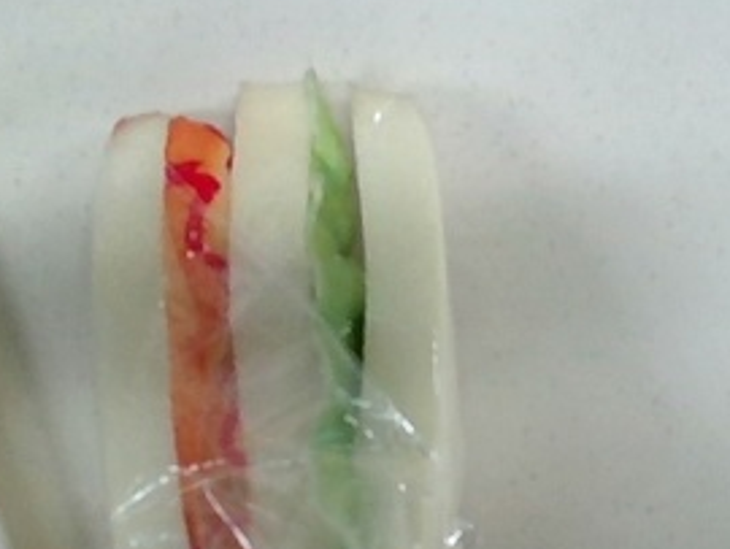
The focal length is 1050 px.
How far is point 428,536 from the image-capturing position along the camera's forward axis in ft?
0.423

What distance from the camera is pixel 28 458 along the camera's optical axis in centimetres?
19.6

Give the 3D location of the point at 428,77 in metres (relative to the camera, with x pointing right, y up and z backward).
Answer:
(0.011, 0.033, -0.177)

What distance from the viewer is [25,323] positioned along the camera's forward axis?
0.630 ft

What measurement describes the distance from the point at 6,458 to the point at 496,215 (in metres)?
0.100

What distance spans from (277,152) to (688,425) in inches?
3.50

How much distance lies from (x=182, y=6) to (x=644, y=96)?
0.256 feet

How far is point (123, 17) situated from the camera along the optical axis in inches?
7.08

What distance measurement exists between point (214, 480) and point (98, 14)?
8.9cm

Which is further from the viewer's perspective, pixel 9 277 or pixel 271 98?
pixel 9 277

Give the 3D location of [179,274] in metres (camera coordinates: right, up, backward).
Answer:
(-0.025, 0.000, -0.146)

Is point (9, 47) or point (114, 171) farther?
point (9, 47)

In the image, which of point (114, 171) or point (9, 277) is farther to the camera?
point (9, 277)

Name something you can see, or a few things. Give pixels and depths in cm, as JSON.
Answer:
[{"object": "sandwich", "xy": [271, 490], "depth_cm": 12.6}]

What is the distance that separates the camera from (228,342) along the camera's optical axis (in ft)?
0.454

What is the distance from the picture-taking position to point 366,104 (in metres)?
0.170

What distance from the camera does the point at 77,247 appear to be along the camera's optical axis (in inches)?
7.39

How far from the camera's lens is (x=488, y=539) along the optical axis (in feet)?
0.629
